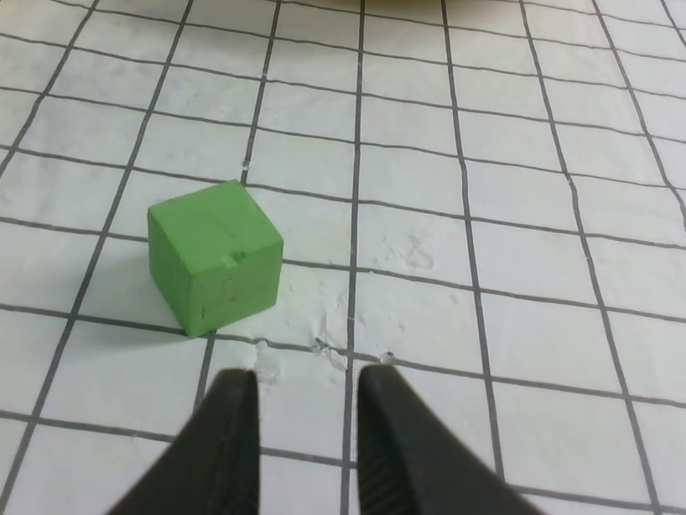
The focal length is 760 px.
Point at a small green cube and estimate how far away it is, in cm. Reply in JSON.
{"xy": [213, 235], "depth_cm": 24.6}
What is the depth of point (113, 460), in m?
0.226
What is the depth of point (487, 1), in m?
0.451
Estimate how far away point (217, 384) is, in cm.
10.8
